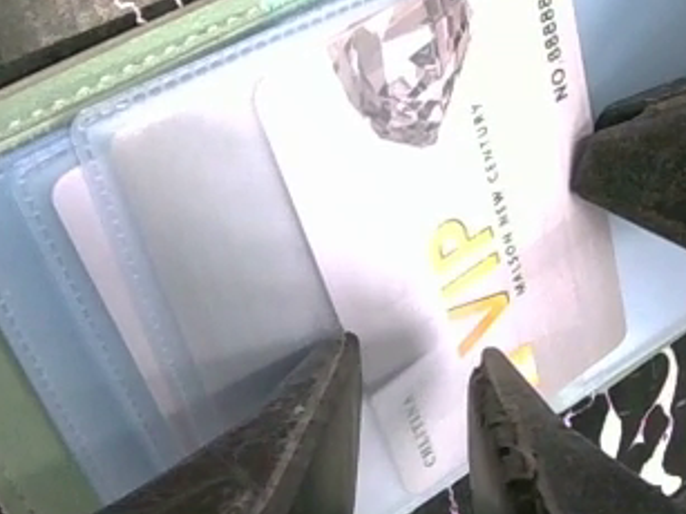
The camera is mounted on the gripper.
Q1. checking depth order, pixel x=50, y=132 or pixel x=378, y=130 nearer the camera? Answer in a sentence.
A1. Pretty sure it's pixel x=50, y=132.

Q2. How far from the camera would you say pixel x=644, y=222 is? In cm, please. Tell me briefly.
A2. 15.7 cm.

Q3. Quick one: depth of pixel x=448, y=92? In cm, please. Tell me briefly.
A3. 14.3 cm or so.

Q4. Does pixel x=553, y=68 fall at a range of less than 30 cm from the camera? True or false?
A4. true

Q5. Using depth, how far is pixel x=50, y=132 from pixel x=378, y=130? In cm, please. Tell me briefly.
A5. Around 4.5 cm, point to point.

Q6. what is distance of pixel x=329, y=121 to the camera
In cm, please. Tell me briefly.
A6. Looks like 13.5 cm.

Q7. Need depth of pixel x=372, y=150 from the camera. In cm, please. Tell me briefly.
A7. Looks like 14.0 cm.

